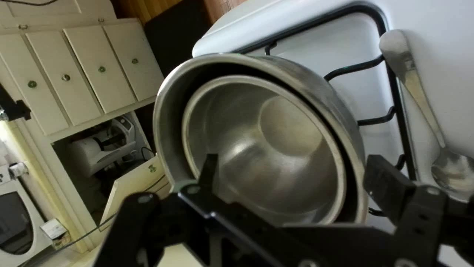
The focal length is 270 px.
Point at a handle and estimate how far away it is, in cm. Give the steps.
Position in the image: (394, 43)
Edge pixels: (387, 31), (440, 146)
Apparent size = √((440 - 387)² + (146 - 31)²) = 127 px
Actual size ≈ 12.8 cm
Depth = focal length · actual size / apparent size = 270 · 12.8 / 127 = 27.2 cm
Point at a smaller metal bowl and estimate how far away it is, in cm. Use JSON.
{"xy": [250, 123], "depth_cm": 30.7}
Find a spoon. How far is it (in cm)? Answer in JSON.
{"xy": [453, 165], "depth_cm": 27.4}
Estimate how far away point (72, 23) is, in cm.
150.1
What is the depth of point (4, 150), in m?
1.23
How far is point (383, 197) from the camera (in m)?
0.14
